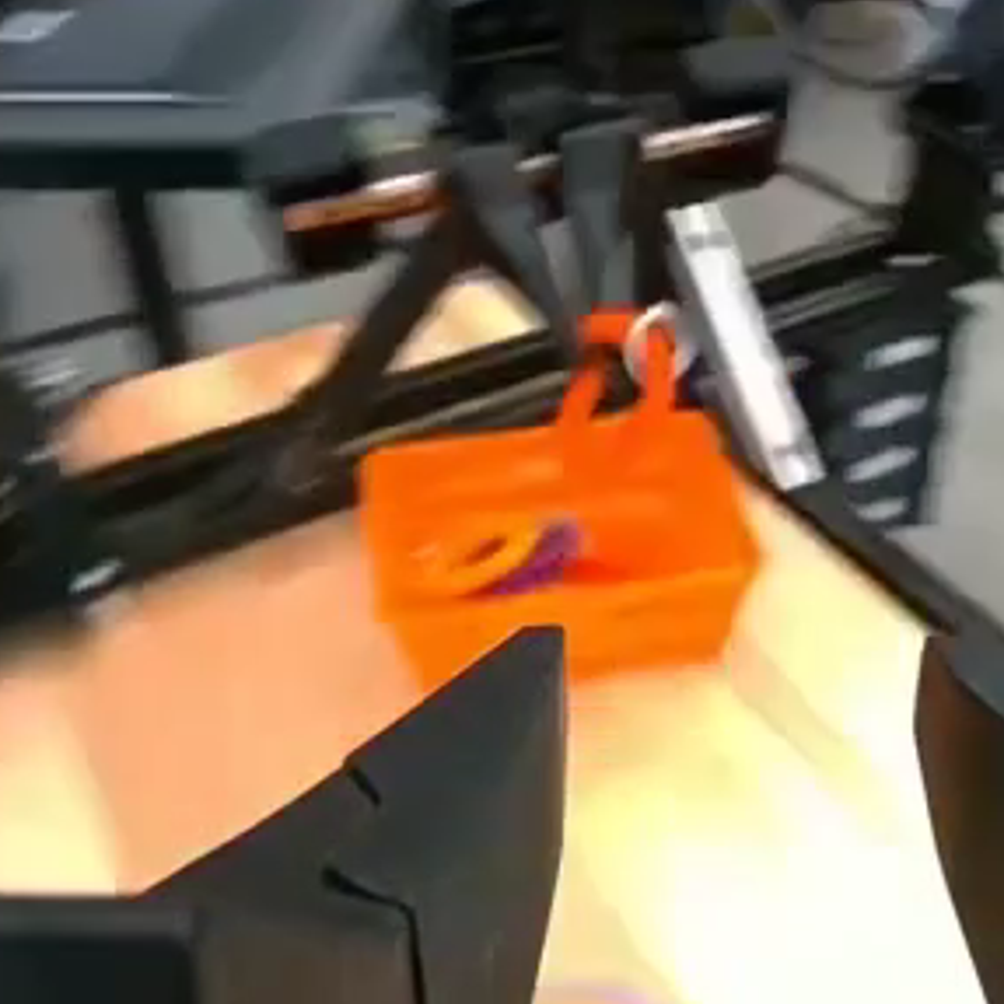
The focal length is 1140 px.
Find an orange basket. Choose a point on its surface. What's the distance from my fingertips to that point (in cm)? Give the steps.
Where the fingertips would meet: pixel (733, 677), depth ≈ 11.0 cm
Orange basket: pixel (568, 526), depth ≈ 50.1 cm
Forward = object depth - fingertip depth = 50.1 - 11.0 = 39.1 cm
Right of the fingertips ≈ -3.7 cm
Down from the fingertips ≈ 0.2 cm
Distance = sqrt(forward^2 + right^2 + down^2) = sqrt(39.1^2 + (-3.7)^2 + 0.2^2) = 39.3 cm
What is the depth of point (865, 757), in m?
0.45
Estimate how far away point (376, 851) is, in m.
0.06
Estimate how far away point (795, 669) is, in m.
0.49
